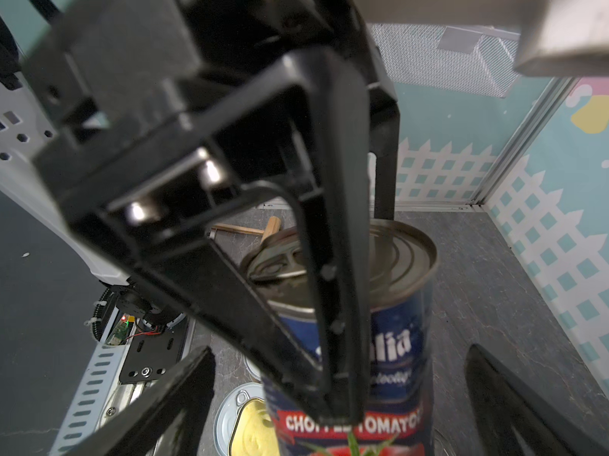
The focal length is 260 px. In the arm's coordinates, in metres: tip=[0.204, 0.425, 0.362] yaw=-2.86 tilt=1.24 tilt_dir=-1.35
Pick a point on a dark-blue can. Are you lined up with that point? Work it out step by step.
Dark-blue can: at (407, 418)
Spot straight below the gripper: (289, 450)
Gap right in the picture: about 0.022 m
Gap up in the picture: about -0.016 m, ignoring height (the point only appears above the landing spot because of the viewpoint)
Picture right, in the arm's axes = (cos(yaw), sin(yaw)) = (cos(-2.86), sin(-2.86)) = (-0.961, -0.278)
Picture up, in the arm's axes = (-sin(yaw), cos(yaw)) = (0.278, -0.961)
Move = gap right * picture right + gap up * picture up = 0.022 * (-0.961, -0.278) + (-0.016) * (0.278, -0.961) = (-0.026, 0.009) m
Target = tip + move = (0.204, 0.425) + (-0.026, 0.009) = (0.178, 0.434) m
Distance to move = sqrt((-0.026)^2 + 0.009^2) = 0.028 m
Lined up (within 0.02 m)? 0.028 >= 0.02, so no
